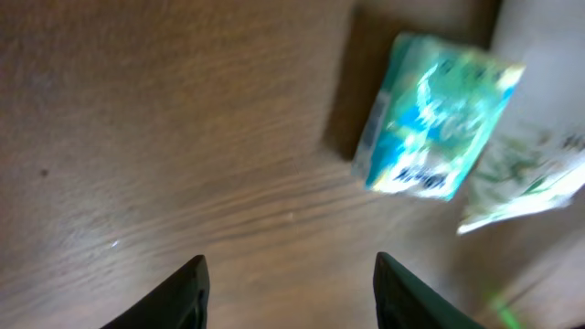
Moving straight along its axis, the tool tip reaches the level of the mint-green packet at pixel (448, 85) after 6 cm.
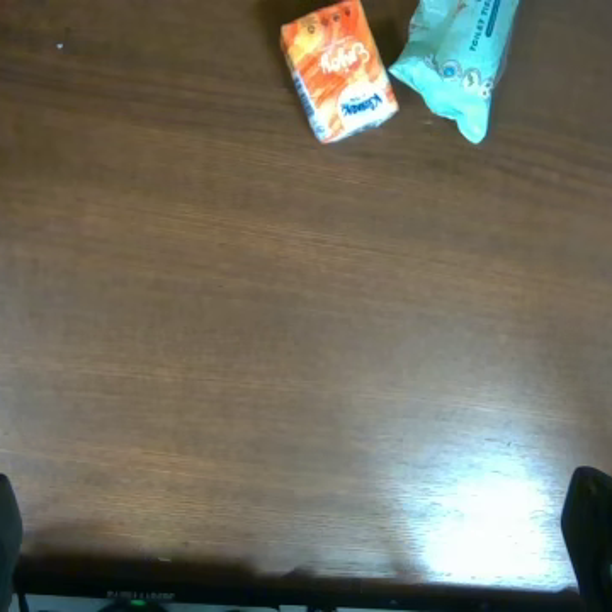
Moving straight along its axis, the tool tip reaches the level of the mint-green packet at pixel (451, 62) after 30 cm.
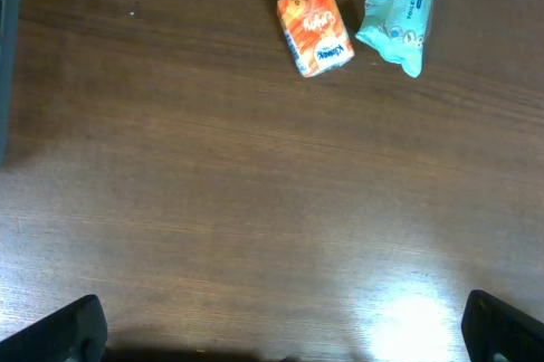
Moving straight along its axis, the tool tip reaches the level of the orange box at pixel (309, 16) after 31 cm.
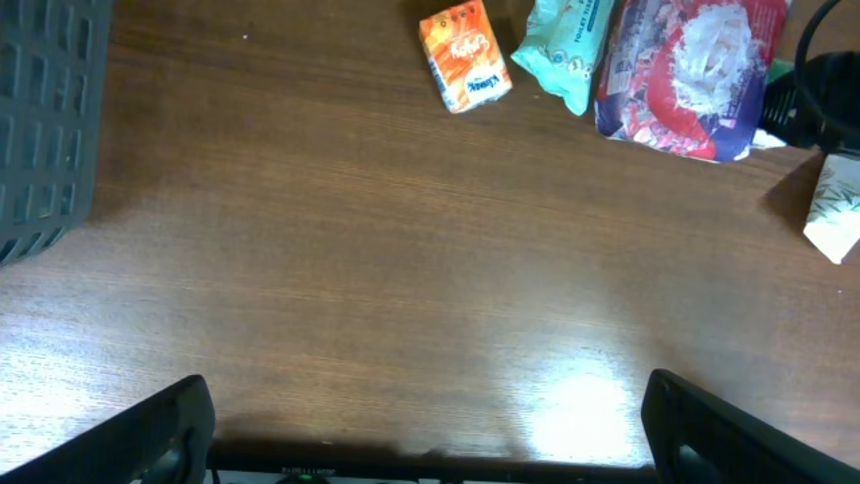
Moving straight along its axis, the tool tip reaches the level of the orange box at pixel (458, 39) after 31 cm.
